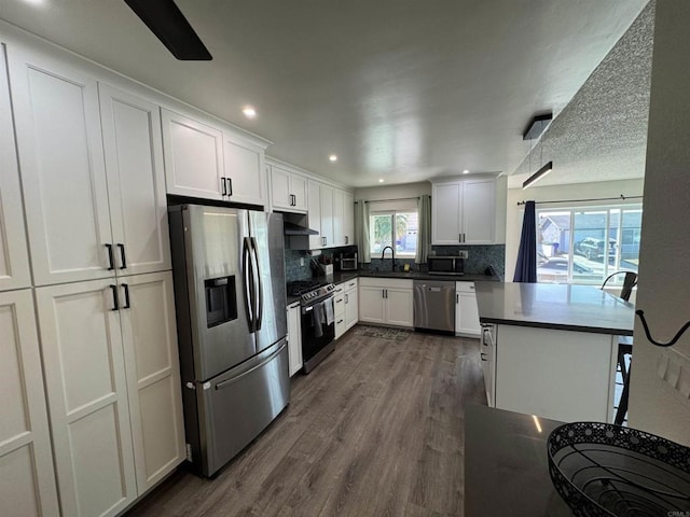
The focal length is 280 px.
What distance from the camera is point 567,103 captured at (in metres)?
1.94

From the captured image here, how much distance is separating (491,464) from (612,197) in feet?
21.1

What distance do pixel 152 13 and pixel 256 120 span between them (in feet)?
4.73

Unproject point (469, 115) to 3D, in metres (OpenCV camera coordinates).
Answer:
(0.94, -1.08, 2.11)

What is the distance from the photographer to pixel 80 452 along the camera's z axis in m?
1.39

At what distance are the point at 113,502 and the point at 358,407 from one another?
1.75 meters

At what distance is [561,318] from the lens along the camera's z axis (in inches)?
75.9

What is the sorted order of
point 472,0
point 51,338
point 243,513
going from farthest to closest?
1. point 243,513
2. point 51,338
3. point 472,0

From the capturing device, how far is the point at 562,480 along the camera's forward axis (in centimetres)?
56

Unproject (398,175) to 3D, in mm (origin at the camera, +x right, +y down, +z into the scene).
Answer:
(794, -1243, 4168)

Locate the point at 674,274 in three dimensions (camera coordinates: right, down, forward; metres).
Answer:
(0.92, 0.04, 0.78)

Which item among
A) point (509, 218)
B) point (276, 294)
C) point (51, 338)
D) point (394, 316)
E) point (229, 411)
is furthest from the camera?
point (509, 218)

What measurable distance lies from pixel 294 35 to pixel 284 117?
87 centimetres

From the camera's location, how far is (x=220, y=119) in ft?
6.75

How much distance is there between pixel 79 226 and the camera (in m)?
1.38

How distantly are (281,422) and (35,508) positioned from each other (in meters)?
1.46

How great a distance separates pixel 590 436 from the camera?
2.41ft

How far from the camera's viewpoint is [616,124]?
255 cm

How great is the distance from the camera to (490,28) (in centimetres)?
121

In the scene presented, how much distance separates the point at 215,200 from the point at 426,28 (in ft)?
5.69

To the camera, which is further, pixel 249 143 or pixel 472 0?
pixel 249 143

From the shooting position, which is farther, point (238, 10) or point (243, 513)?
point (243, 513)

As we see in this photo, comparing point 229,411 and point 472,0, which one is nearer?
point 472,0
